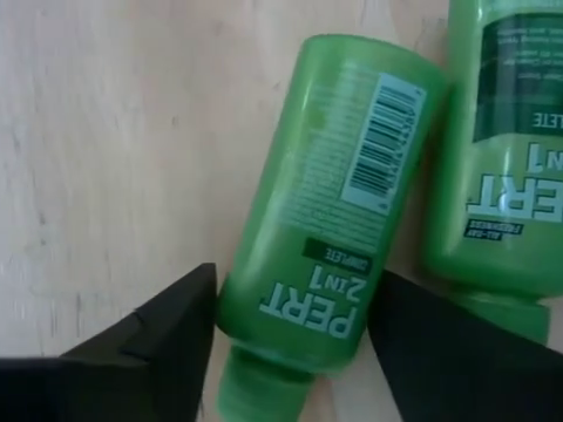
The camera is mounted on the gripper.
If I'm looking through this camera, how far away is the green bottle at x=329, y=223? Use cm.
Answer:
8.4 cm
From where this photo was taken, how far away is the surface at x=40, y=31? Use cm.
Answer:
11.7 cm
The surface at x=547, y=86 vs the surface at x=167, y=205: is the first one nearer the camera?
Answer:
yes
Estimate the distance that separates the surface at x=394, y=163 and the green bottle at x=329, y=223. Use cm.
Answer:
1.9 cm
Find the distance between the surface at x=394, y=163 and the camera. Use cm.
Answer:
8.5 cm
